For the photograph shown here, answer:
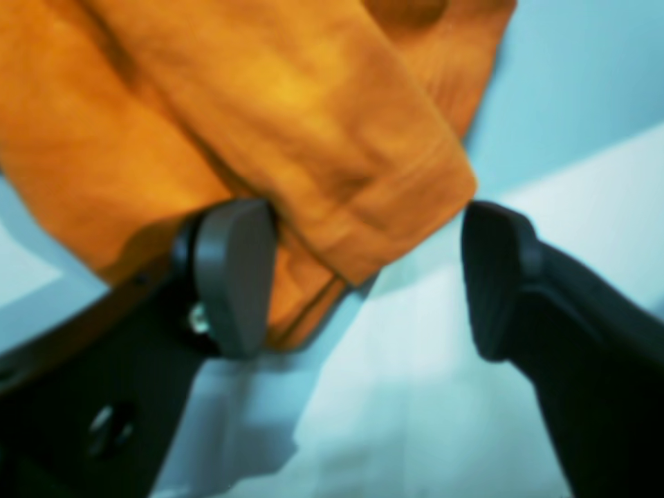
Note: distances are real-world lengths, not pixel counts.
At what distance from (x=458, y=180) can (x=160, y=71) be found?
3.53 inches

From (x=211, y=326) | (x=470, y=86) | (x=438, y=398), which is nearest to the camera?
(x=211, y=326)

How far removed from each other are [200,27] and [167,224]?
5.1cm

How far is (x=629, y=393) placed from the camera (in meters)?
0.052

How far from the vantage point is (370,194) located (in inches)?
4.55

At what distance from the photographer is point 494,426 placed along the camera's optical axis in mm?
203

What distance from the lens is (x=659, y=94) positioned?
17.6cm

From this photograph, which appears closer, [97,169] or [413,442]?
[97,169]

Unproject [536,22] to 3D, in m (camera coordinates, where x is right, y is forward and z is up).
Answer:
(0.082, 0.146, 0.091)

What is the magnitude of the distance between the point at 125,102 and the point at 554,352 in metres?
0.119

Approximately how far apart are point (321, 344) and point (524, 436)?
153 millimetres

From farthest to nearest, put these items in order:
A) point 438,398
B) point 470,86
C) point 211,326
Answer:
1. point 438,398
2. point 470,86
3. point 211,326

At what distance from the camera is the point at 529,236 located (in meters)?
0.072

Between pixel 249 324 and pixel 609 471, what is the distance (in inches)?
2.88

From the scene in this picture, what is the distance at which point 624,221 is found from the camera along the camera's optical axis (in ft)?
0.634

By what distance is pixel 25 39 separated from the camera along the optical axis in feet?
0.303

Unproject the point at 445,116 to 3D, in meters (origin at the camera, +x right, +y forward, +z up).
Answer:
(0.039, 0.127, 0.045)

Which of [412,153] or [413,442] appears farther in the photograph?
[413,442]

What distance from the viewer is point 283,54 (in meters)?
0.101

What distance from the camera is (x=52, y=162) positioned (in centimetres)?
9.8

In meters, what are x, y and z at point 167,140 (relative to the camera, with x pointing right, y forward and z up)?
(-0.046, 0.111, 0.031)

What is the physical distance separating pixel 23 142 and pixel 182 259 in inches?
2.08
